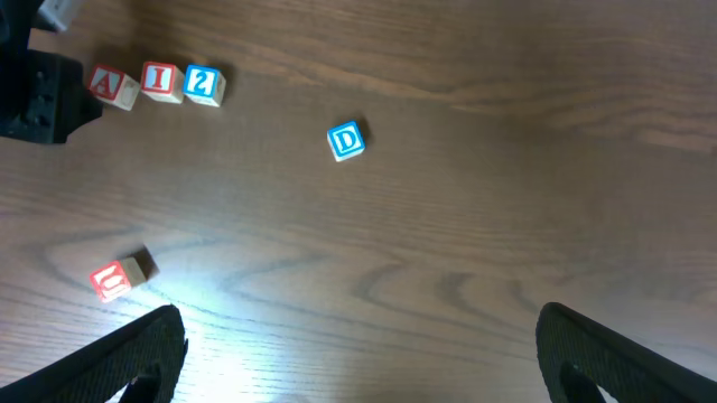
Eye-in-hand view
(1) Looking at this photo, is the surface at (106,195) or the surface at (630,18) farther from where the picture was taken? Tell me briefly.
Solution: The surface at (630,18), I'd say.
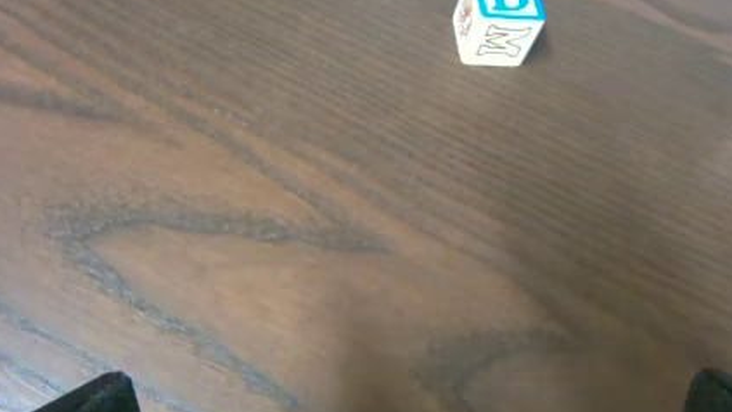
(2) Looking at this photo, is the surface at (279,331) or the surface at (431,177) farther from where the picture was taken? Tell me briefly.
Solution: The surface at (431,177), I'd say.
